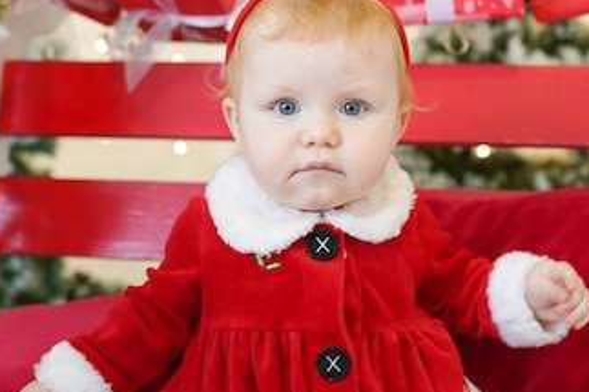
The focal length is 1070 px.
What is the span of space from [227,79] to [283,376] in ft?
1.09

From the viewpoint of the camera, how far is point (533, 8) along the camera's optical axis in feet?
4.97

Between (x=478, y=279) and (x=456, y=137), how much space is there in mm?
413

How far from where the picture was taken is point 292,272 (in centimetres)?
111

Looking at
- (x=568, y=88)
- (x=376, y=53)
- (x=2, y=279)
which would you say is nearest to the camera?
(x=376, y=53)

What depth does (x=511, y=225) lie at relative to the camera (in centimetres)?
135

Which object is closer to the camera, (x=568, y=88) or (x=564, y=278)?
(x=564, y=278)

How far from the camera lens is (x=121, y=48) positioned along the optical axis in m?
1.62

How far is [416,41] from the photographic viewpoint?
5.78ft

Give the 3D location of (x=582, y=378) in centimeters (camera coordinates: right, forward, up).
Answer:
(34, 124, -21)

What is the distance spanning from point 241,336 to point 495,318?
0.89 ft

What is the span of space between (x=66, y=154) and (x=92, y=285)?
25 centimetres

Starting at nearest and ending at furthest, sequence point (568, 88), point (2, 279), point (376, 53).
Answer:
point (376, 53), point (568, 88), point (2, 279)

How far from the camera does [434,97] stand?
156cm

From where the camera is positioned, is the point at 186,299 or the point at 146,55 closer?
the point at 186,299

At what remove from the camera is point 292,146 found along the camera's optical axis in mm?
1065

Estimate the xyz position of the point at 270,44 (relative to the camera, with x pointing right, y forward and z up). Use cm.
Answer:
(-2, 107, 15)

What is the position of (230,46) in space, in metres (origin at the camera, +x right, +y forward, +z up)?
(-0.07, 1.16, 0.16)

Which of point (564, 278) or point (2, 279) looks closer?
point (564, 278)

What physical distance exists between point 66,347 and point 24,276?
0.75 meters

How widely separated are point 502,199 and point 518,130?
206mm

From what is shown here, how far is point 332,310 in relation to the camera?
1.08 m

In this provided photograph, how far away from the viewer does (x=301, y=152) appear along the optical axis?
1061 millimetres
